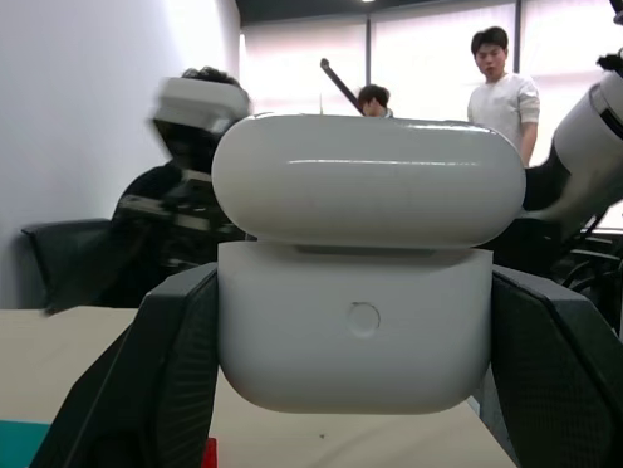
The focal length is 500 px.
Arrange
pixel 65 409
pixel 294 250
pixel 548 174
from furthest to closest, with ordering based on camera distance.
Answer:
pixel 548 174 → pixel 294 250 → pixel 65 409

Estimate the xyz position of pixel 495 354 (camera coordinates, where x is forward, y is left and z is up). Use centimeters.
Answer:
(8.9, -3.4, -2.2)

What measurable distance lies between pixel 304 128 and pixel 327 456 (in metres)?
0.33

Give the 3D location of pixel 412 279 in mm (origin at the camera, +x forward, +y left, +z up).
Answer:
(86, -18, -8)

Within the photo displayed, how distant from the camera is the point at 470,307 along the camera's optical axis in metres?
0.09

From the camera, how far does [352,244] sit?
8.6cm

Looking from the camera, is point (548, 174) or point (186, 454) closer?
point (186, 454)

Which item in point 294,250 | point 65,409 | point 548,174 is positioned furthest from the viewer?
point 548,174

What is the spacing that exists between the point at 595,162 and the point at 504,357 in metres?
0.28

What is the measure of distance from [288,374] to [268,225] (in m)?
0.03

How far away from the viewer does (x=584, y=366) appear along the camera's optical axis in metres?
0.06

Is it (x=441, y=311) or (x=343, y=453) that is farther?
(x=343, y=453)

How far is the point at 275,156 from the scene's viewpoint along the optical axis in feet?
0.26

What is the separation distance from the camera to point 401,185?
0.08 metres

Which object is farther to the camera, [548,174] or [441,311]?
[548,174]

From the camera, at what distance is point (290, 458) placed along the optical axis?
35.6 centimetres

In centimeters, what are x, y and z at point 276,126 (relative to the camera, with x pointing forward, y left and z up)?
(8.3, 0.6, 1.8)

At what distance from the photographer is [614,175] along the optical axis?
312 millimetres

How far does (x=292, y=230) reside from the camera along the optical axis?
0.271ft

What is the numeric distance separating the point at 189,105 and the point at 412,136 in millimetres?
176

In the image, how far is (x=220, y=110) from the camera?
0.23 metres
